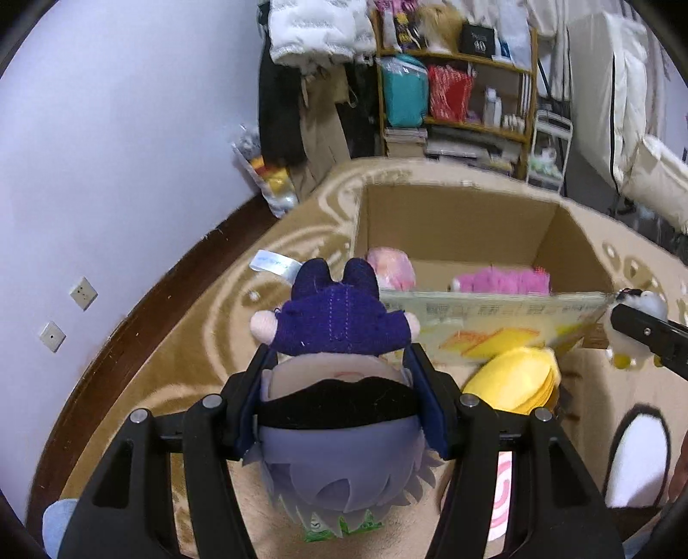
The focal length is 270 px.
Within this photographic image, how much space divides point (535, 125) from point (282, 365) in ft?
4.122

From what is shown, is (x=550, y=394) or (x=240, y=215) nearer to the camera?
(x=550, y=394)

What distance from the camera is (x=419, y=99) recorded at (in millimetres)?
883

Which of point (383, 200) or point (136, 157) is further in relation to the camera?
point (136, 157)

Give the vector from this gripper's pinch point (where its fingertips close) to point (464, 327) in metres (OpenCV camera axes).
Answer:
(0.091, -0.001, 0.047)

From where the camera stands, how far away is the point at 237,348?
26.8 cm

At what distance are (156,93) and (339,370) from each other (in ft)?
3.592

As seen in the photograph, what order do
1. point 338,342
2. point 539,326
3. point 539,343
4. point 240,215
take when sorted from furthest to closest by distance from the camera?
point 240,215 > point 539,343 > point 539,326 > point 338,342

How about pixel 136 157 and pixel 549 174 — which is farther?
pixel 549 174

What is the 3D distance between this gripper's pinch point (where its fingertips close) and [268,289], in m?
0.212

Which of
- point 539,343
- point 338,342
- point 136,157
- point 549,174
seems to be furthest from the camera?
point 549,174

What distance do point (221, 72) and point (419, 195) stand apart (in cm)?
112.8

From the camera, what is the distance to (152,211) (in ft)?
2.584

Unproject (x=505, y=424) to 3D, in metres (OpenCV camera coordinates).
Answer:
(0.053, 0.046, 0.063)

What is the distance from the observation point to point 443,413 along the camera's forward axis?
7.1cm

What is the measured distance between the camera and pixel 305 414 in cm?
7.3

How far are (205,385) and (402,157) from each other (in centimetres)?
118.1

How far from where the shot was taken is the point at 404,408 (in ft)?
0.261

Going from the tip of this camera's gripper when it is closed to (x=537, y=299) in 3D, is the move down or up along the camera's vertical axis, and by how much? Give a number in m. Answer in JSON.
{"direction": "up", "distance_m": 0.022}

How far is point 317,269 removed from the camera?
119 mm

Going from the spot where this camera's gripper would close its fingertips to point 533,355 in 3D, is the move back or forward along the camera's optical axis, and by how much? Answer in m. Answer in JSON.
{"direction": "forward", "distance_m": 0.043}

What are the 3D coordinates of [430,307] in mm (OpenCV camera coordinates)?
(58, 17, 163)

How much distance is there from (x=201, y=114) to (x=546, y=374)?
1231 millimetres

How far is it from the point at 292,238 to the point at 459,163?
3.398 ft

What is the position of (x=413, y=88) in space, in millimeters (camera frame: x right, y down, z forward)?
(299, -779, 840)

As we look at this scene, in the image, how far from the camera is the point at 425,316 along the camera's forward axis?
17.1 centimetres

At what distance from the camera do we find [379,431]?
0.072 metres
